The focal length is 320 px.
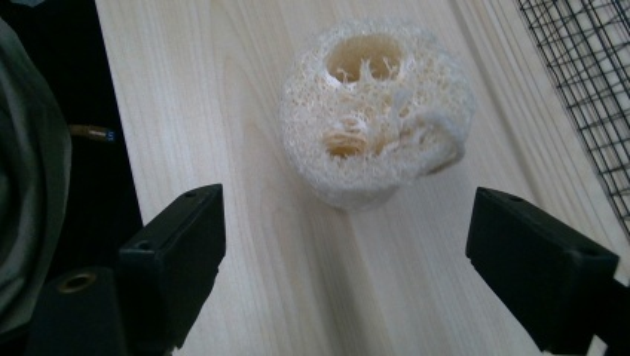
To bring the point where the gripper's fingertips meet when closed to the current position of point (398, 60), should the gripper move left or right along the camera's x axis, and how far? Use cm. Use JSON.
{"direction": "right", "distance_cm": 1.8}

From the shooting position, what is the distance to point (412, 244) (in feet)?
0.561

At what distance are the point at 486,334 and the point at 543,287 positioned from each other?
0.115 meters

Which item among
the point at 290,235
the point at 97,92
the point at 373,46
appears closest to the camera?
the point at 373,46

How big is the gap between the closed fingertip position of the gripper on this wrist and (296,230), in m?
0.067

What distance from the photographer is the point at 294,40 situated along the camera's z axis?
193mm

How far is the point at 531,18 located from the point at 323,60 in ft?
0.545

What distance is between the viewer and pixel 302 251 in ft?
0.560

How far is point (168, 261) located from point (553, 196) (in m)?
0.194

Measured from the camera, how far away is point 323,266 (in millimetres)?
169

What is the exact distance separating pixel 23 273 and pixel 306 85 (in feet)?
0.837

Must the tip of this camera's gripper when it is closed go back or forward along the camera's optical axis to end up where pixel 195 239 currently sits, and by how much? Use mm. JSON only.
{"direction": "back", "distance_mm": 35}

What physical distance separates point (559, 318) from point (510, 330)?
0.119 metres

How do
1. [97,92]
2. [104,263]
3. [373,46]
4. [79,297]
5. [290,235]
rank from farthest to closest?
[97,92] > [104,263] > [290,235] > [373,46] > [79,297]

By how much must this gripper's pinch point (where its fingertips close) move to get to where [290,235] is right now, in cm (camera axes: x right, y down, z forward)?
(-2.2, 2.4, 6.0)

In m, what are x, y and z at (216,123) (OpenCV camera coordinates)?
(-0.056, -0.031, 0.184)

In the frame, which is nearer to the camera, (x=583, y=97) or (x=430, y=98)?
(x=430, y=98)

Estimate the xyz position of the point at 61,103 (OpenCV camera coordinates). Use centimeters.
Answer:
(-22.7, -6.7, 28.7)

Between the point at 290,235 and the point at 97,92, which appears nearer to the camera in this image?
the point at 290,235

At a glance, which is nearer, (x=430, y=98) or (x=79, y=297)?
(x=79, y=297)

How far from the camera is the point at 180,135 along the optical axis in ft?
0.599

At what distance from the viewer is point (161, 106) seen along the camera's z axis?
7.32 inches

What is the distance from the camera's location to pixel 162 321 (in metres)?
0.065

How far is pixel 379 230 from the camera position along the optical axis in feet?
0.565

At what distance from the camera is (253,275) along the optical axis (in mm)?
169

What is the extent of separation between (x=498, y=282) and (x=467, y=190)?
100mm

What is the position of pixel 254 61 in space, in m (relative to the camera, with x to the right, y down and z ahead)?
(-0.035, -0.069, 0.191)
